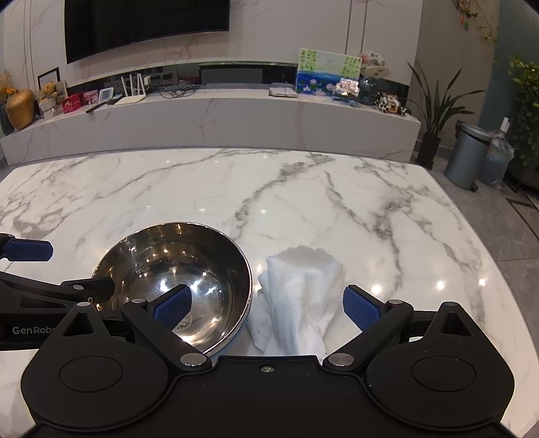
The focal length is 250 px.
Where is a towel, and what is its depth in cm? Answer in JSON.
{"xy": [302, 282], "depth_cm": 22.1}
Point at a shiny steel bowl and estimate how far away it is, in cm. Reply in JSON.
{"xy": [165, 256], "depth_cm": 19.7}
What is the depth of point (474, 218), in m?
1.050
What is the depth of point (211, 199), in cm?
36.0
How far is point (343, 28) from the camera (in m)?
1.102
